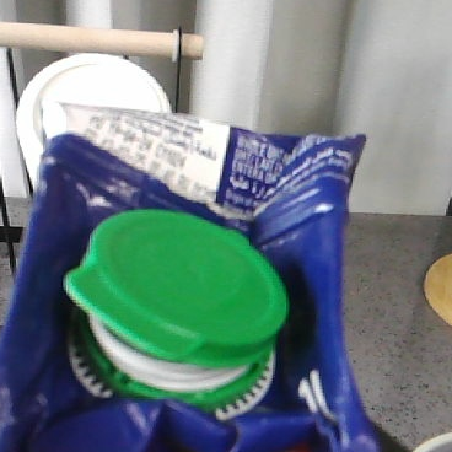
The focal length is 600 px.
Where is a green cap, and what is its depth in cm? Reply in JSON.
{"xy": [173, 281], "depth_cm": 7.9}
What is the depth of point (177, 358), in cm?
7.2
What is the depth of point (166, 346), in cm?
7.2
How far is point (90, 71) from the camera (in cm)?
29.7
